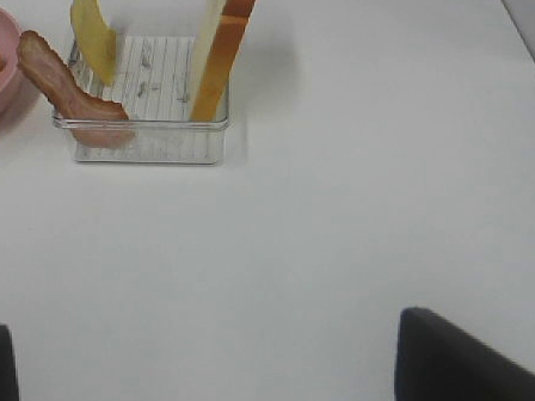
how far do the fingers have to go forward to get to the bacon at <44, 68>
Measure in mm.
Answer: 342
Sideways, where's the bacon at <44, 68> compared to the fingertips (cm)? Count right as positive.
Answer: -10.3
